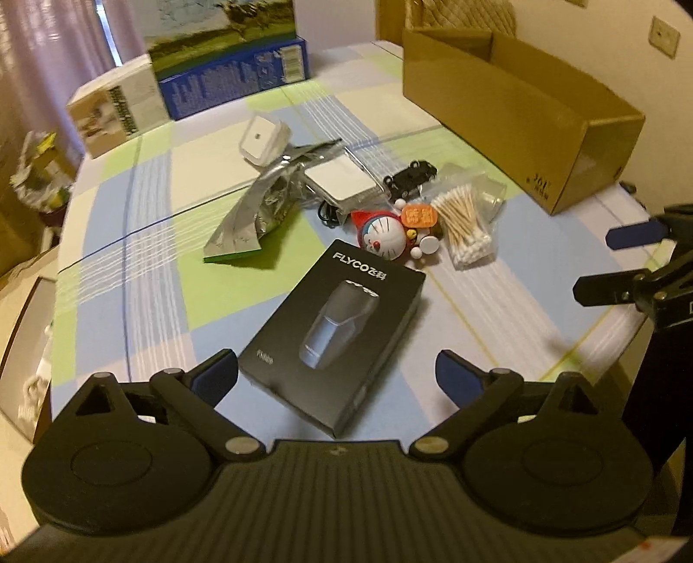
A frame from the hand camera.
Input: Depth estimate for the black box at (334, 342), please. [centimeters]
Output: Estimated at 21.0 cm.
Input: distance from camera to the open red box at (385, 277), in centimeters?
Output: I can't find the open red box in this picture.
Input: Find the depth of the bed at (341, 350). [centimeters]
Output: I don't see any bed in this image.
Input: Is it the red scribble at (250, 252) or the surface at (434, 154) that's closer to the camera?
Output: This photo doesn't show any red scribble.
